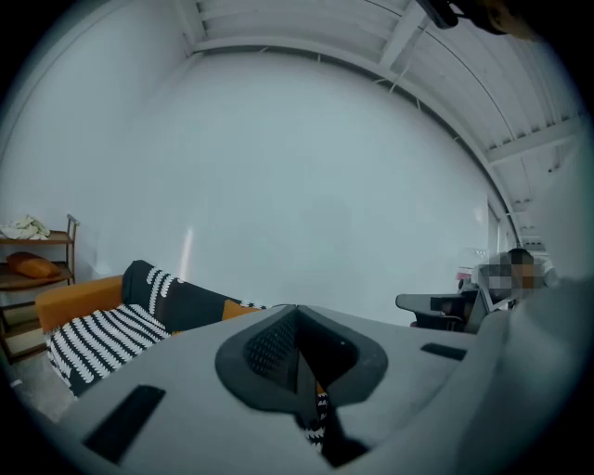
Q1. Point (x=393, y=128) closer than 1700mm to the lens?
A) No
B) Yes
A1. B) Yes

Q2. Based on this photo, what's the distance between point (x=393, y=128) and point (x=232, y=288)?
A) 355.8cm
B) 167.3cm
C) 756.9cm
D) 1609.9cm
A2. B) 167.3cm

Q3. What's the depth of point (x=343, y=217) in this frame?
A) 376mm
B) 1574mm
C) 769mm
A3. C) 769mm

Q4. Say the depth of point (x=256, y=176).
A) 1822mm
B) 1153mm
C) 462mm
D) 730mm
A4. D) 730mm

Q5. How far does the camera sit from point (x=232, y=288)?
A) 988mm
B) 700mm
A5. B) 700mm

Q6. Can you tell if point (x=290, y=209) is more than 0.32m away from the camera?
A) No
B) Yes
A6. B) Yes

